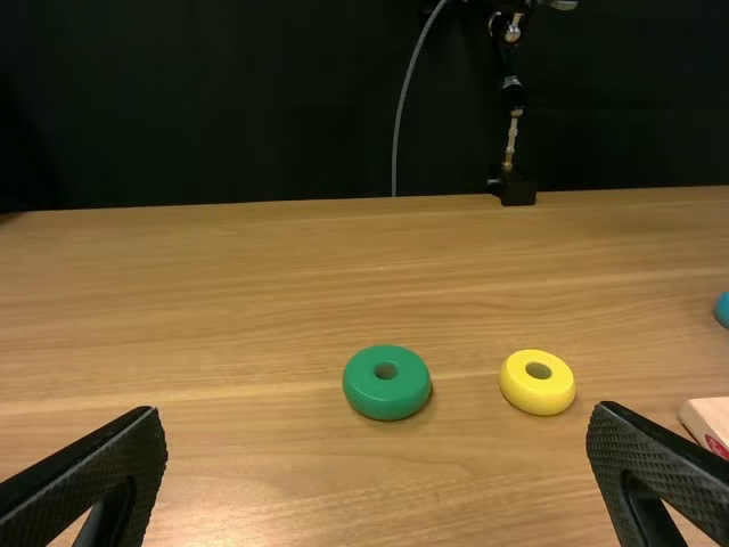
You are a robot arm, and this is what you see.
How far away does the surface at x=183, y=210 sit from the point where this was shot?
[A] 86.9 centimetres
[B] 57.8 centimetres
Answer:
B
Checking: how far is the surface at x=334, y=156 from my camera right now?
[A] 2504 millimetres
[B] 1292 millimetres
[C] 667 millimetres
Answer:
C
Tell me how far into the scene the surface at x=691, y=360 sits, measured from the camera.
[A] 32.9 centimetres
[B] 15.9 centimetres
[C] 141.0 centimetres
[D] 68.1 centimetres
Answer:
A
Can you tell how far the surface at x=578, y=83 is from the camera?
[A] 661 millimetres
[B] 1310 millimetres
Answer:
A
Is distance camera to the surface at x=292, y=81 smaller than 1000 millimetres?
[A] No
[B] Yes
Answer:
B
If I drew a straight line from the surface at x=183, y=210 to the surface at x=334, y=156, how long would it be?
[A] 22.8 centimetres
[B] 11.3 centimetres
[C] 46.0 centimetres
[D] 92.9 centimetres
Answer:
A
